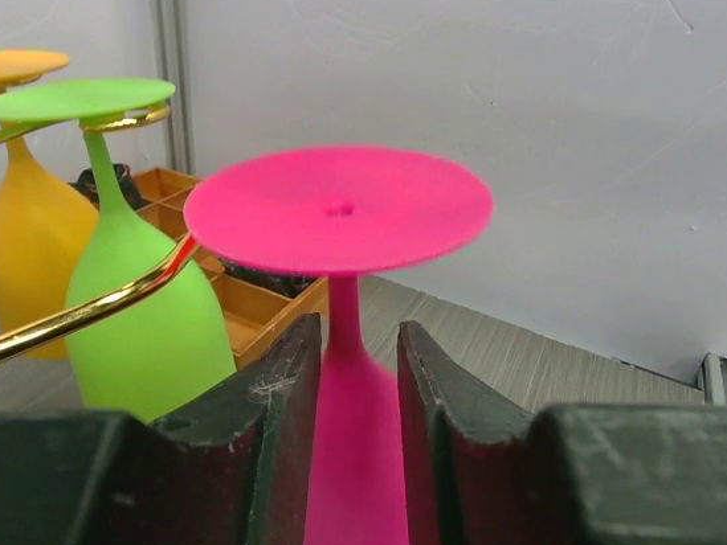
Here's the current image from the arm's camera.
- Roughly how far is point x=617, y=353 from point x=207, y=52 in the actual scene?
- 0.634 metres
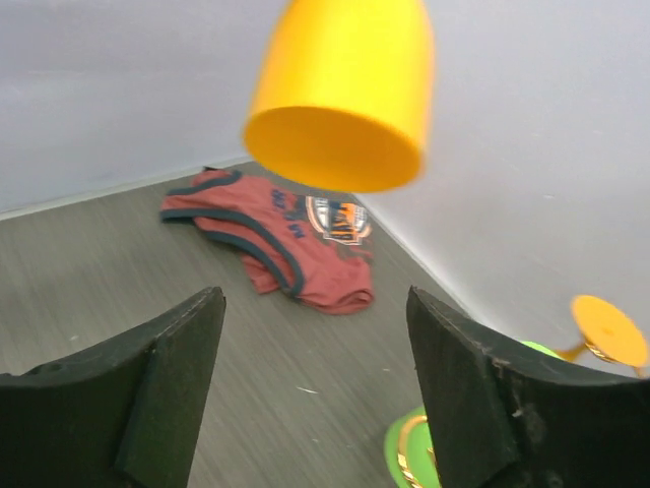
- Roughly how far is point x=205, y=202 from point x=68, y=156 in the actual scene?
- 0.227 metres
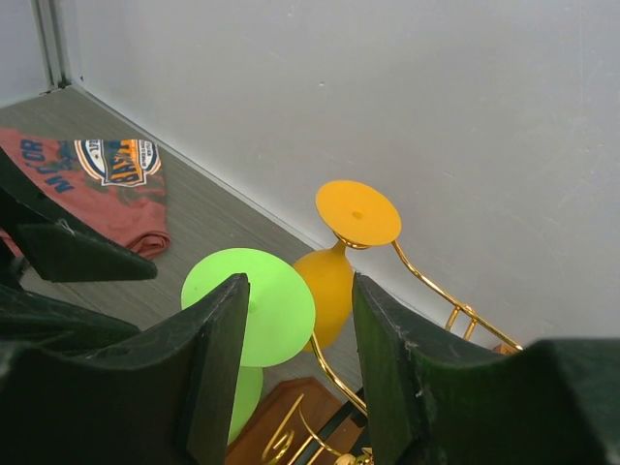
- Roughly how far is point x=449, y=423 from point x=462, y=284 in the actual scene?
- 0.537 metres
